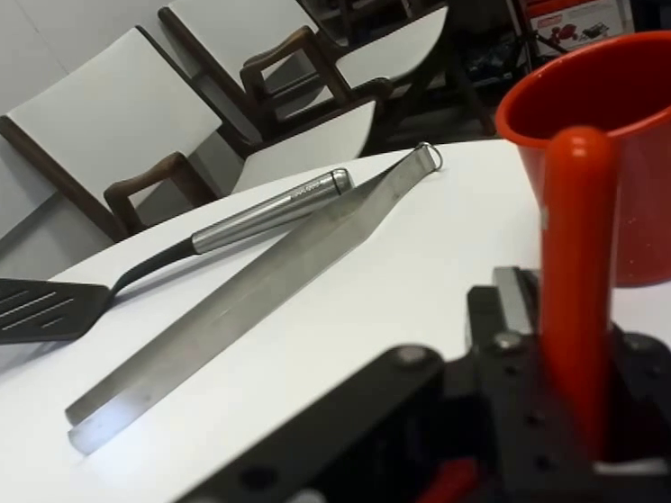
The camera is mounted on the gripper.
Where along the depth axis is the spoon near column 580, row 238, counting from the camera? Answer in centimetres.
approx. 10.7 cm
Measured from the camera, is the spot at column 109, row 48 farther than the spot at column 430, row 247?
yes
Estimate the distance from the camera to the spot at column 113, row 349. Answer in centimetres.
approx. 46.7 cm
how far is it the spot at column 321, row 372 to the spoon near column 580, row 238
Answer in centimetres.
approx. 24.0 cm
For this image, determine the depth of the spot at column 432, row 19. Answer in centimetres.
approx. 197.2 cm
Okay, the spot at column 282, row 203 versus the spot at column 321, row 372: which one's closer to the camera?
the spot at column 321, row 372
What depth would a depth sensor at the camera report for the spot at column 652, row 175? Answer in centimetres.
approx. 23.8 cm
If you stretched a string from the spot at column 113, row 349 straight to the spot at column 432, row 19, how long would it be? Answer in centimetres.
approx. 175.1 cm
